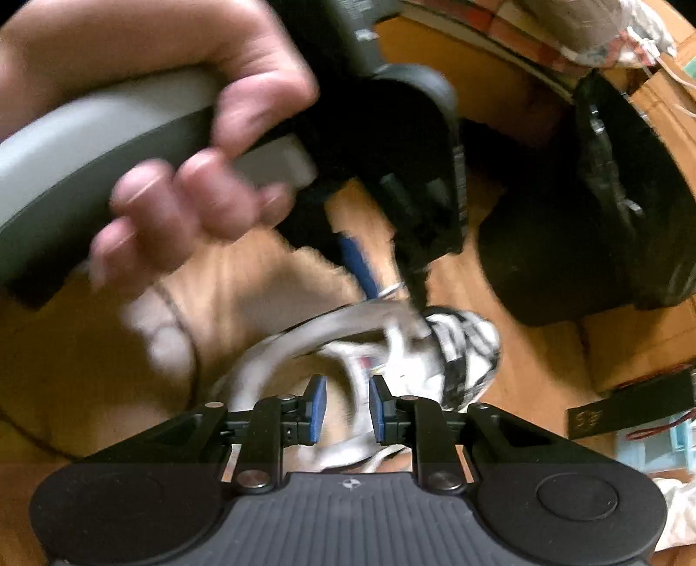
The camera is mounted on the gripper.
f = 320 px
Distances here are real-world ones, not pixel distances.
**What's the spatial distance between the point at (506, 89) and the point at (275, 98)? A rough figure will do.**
about 459 millimeters

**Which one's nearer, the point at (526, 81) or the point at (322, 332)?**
the point at (322, 332)

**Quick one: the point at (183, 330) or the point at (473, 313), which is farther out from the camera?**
the point at (473, 313)

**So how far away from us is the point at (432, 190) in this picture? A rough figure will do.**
about 118 millimeters

